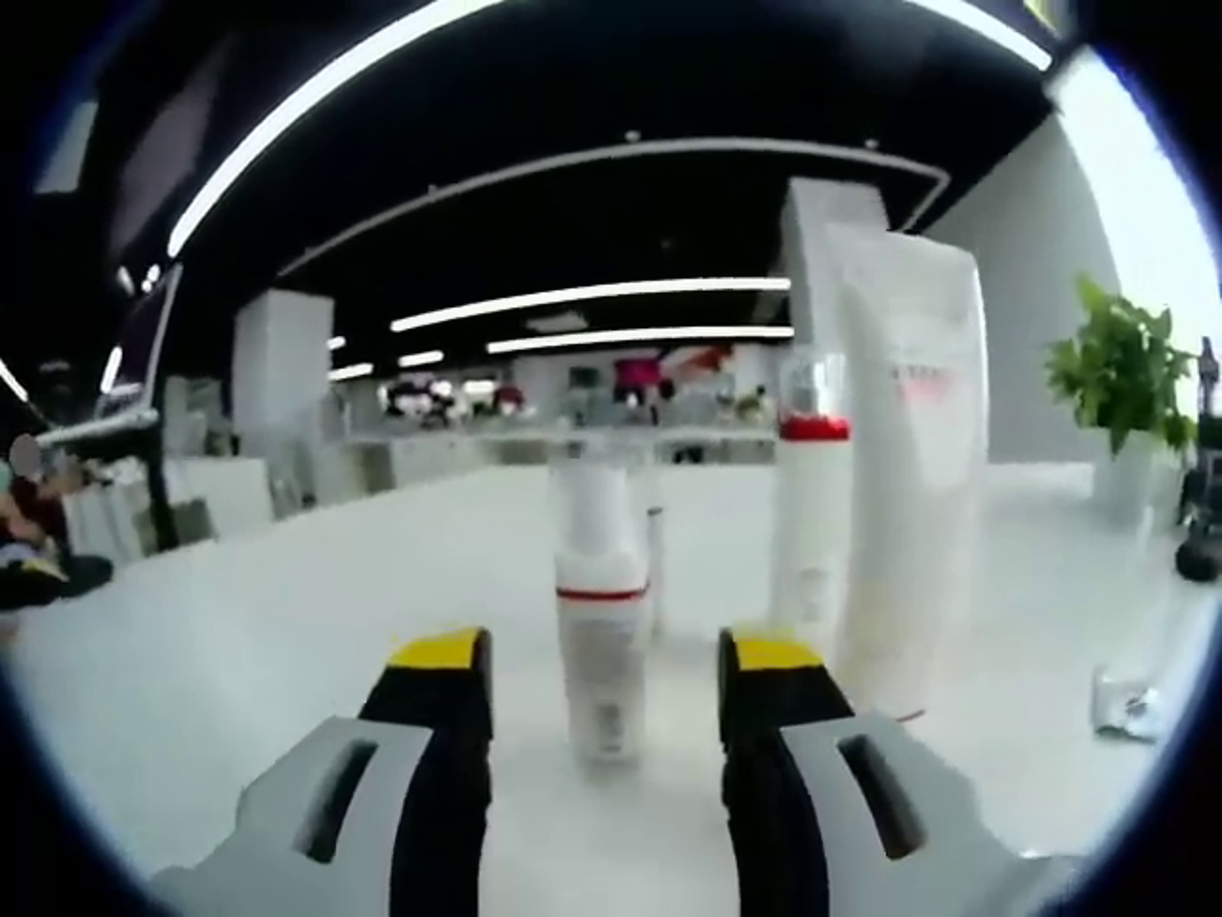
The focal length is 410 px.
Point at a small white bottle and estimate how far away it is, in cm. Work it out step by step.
Pixel: (600, 558)
Edges: (558, 609), (648, 609)
Size in pixels = 648 - 558 = 90 px
Physical size ~ 2.8 cm
Depth = focal length * physical size / size in pixels = 410 * 2.8 / 90 = 12.8 cm
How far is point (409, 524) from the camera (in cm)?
49.2
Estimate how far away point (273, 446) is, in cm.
313.7
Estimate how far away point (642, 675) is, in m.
0.123
